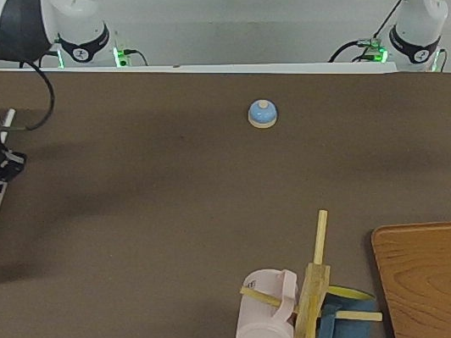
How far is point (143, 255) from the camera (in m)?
0.963
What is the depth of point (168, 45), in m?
1.958
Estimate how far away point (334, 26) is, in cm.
193.4
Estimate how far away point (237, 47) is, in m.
1.987
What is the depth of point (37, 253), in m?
0.961
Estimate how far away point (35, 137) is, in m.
1.118
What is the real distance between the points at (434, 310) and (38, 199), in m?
0.768
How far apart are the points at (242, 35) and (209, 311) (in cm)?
128.7
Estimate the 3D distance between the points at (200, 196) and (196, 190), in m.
0.017
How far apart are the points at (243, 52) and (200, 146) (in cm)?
99.0
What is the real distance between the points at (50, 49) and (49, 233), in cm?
43.4
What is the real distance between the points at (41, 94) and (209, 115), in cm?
39.2
